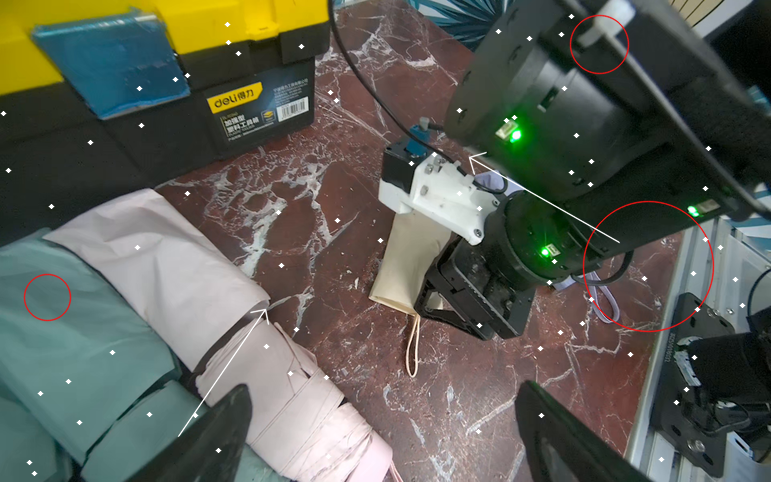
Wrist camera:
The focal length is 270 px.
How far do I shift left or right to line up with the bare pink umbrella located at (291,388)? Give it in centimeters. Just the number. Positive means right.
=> -7.1
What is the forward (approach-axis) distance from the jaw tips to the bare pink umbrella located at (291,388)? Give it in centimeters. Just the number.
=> 7.4
